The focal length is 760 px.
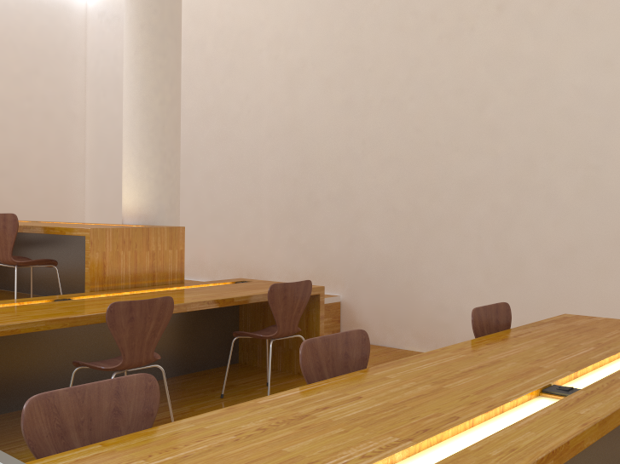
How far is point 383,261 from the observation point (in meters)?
6.18

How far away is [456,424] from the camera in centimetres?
185

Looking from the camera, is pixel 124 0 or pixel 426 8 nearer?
pixel 124 0

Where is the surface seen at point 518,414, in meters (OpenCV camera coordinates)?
(0.55, 0.48, 2.03)

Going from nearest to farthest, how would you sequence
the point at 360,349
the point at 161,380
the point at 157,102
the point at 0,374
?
1. the point at 360,349
2. the point at 0,374
3. the point at 161,380
4. the point at 157,102

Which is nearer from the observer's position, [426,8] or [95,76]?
[426,8]

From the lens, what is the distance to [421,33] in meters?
5.92

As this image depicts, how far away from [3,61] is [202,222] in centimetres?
278

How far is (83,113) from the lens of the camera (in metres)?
8.62

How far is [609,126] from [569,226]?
2.33ft

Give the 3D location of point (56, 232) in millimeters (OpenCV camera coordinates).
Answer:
(-1583, 5, 4665)

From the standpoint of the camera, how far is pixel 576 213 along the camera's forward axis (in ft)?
17.1

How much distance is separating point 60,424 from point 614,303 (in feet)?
13.9

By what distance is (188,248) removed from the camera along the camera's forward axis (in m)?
7.61

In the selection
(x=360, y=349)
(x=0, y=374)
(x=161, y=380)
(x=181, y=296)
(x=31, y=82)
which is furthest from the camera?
(x=31, y=82)

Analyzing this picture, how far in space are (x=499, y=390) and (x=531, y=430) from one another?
391 millimetres

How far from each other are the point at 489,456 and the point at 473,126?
433 centimetres

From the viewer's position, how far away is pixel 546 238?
5.35m

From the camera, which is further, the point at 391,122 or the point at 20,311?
the point at 391,122

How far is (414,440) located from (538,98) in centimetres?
414

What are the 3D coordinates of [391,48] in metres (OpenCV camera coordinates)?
(0.66, -1.48, 6.09)

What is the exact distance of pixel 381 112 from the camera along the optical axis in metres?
6.16

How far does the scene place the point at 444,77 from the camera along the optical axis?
581 cm
